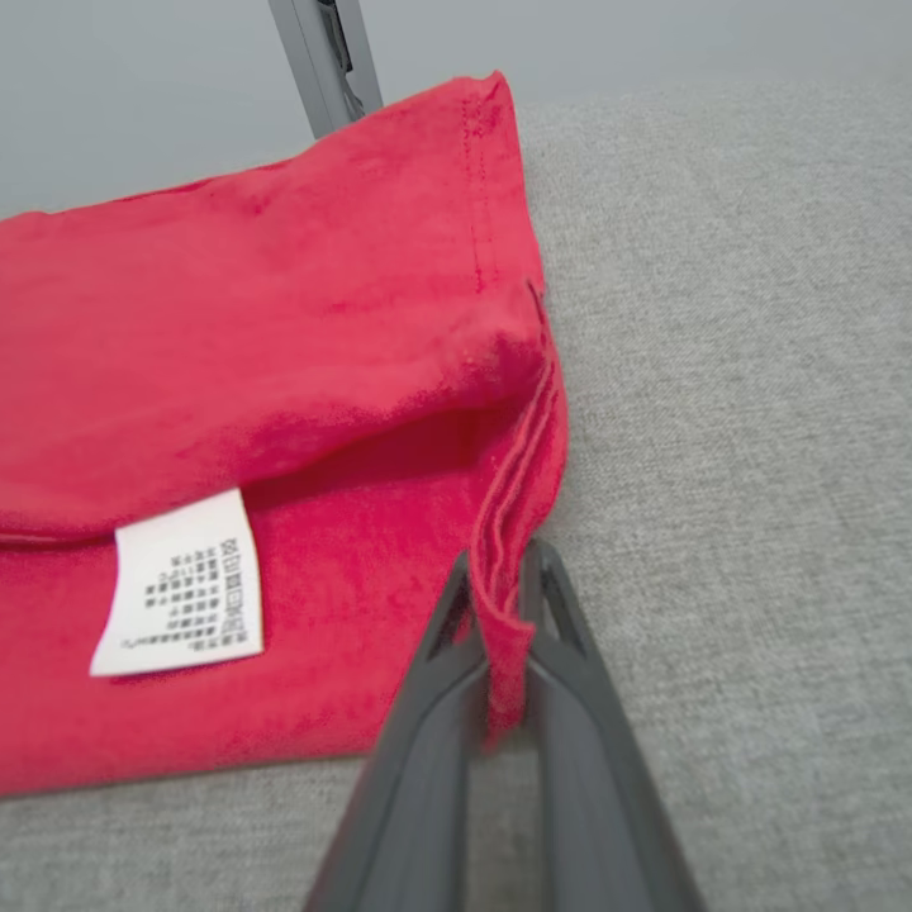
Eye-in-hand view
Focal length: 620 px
width of the white care label at [185, 612] = 2.6 centimetres.
the garment at [259, 331]-the white care label at [185, 612] closer to camera = The white care label.
